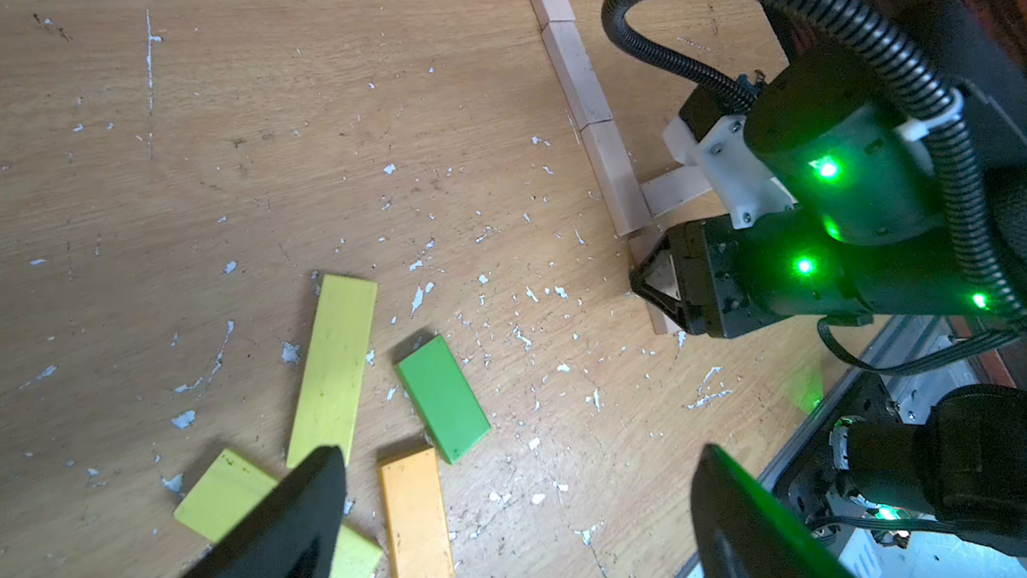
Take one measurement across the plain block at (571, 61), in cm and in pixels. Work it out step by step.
Physical size ≈ 8.9 cm
Opposite edges: (555, 21), (595, 122)
Size in pixels = √((595 - 555)² + (122 - 21)²) = 109 px
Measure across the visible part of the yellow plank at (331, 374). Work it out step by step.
Physical size ≈ 2.8 cm
Opposite edges: (304, 370), (361, 380)
Size in pixels = √((361 - 304)² + (380 - 370)²) = 58 px
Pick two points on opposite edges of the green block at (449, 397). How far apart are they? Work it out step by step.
Physical size ≈ 3.0 cm
Opposite edges: (420, 413), (469, 387)
Size in pixels = √((469 - 420)² + (413 - 387)²) = 55 px
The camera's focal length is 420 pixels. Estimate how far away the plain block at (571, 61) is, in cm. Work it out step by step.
Distance from the camera = focal length × physical size / size in pixels = 420 × 8.9 / 109 = 34.3 cm
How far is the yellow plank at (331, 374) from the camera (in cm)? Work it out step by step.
Distance from the camera = focal length × physical size / size in pixels = 420 × 2.8 / 58 = 20.3 cm
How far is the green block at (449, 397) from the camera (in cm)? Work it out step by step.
Distance from the camera = focal length × physical size / size in pixels = 420 × 3.0 / 55 = 22.9 cm
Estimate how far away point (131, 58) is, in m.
0.23
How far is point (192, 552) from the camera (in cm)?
18.9
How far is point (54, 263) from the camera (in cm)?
19.2
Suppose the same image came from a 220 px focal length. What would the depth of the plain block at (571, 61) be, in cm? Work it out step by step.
Distance from the camera = focal length × physical size / size in pixels = 220 × 8.9 / 109 = 18.0 cm
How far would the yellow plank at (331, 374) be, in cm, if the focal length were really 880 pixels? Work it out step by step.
Distance from the camera = focal length × physical size / size in pixels = 880 × 2.8 / 58 = 42.5 cm
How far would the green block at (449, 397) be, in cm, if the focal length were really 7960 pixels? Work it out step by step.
Distance from the camera = focal length × physical size / size in pixels = 7960 × 3.0 / 55 = 434.2 cm
